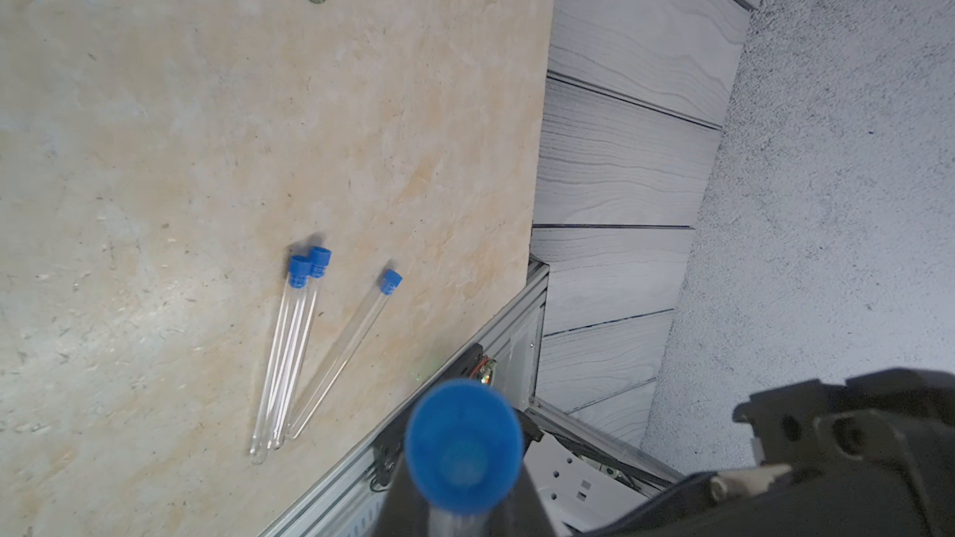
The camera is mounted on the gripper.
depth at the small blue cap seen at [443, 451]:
6.5 cm
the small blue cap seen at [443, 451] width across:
1.8 cm
